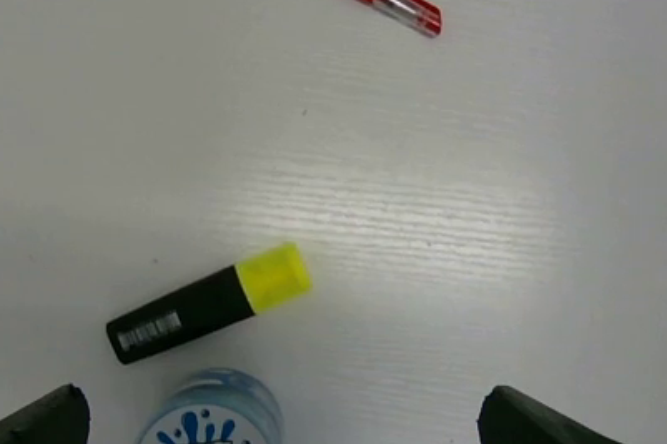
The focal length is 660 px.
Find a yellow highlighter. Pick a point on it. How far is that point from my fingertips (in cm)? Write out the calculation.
Where the fingertips would meet: at (282, 397), depth ≈ 14.9 cm
Yellow highlighter: at (270, 278), depth ≈ 32.0 cm
Ahead = object depth − fingertip depth = 32.0 − 14.9 = 17.1 cm
Right of the fingertips ≈ -0.9 cm
Down from the fingertips ≈ -3.3 cm
Straight-line distance = √(ahead² + right² + down²) = √(17.1² + (-0.9)² + (-3.3)²) = 17.4 cm
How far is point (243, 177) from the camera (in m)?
0.33
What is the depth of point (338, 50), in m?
0.33
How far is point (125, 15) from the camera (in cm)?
32.5
